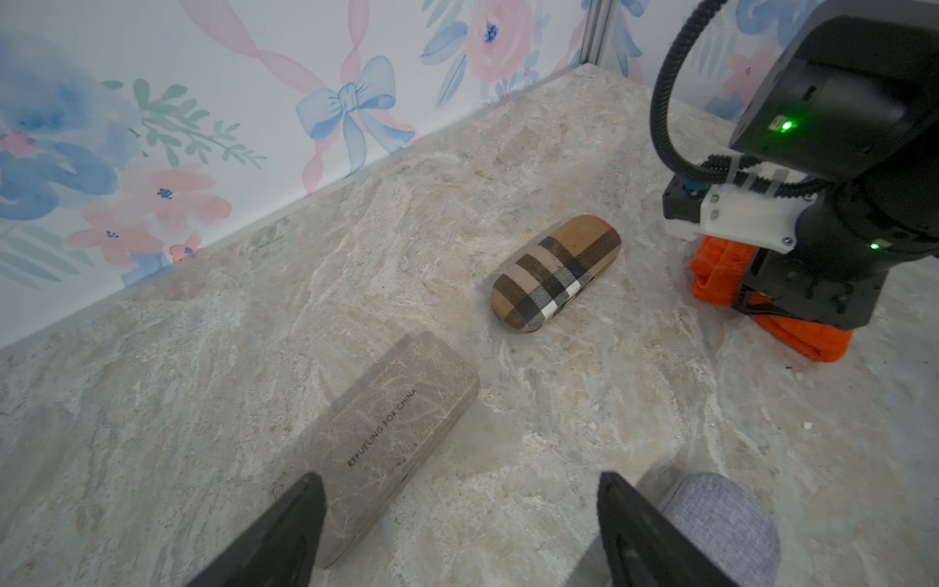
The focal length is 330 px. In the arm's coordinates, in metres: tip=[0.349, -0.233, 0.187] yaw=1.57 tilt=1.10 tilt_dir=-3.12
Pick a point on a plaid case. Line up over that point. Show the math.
Plaid case: pixel (556, 271)
Where the gripper would land: (476, 528)
Error right in the picture ≈ 0.084 m
Error up in the picture ≈ 0.191 m
Picture right, in the arm's axes = (cos(yaw), sin(yaw)) = (cos(1.57), sin(1.57)) = (0.001, 1.000)
Picture up, in the arm's axes = (-sin(yaw), cos(yaw)) = (-1.000, 0.001)
Move = error right × picture right + error up × picture up = 0.084 × (0.001, 1.000) + 0.191 × (-1.000, 0.001) = (-0.191, 0.084) m
New position = tip + move = (0.349, -0.233) + (-0.191, 0.084) = (0.158, -0.149) m
Length of the move = √((-0.191)² + 0.084²) = 0.209 m
Lined up before the move (within 0.02 m)? 0.209 ≥ 0.02, so no
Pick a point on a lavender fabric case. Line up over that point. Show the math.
Lavender fabric case: pixel (721, 523)
Where the gripper would land: (476, 528)
Error right in the picture ≈ 0.155 m
Error up in the picture ≈ -0.001 m
Picture right, in the arm's axes = (cos(yaw), sin(yaw)) = (cos(1.57), sin(1.57)) = (0.001, 1.000)
Picture up, in the arm's axes = (-sin(yaw), cos(yaw)) = (-1.000, 0.001)
Move = error right × picture right + error up × picture up = 0.155 × (0.001, 1.000) + (-0.001) × (-1.000, 0.001) = (0.001, 0.155) m
New position = tip + move = (0.349, -0.233) + (0.001, 0.155) = (0.350, -0.078) m
Length of the move = √(0.001² + 0.155²) = 0.155 m
Lined up before the move (within 0.02 m)? 0.155 ≥ 0.02, so no
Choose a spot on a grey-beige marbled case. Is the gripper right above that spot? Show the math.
Grey-beige marbled case: pixel (386, 437)
Where the gripper would land: (476, 528)
Error right in the picture ≈ -0.063 m
Error up in the picture ≈ 0.051 m
Picture right, in the arm's axes = (cos(yaw), sin(yaw)) = (cos(1.57), sin(1.57)) = (0.001, 1.000)
Picture up, in the arm's axes = (-sin(yaw), cos(yaw)) = (-1.000, 0.001)
Move = error right × picture right + error up × picture up = -0.063 × (0.001, 1.000) + 0.051 × (-1.000, 0.001) = (-0.051, -0.063) m
New position = tip + move = (0.349, -0.233) + (-0.051, -0.063) = (0.298, -0.296) m
Length of the move = √((-0.051)² + (-0.063)²) = 0.081 m
Lined up (within 0.02 m)? 0.081 ≥ 0.02, so no
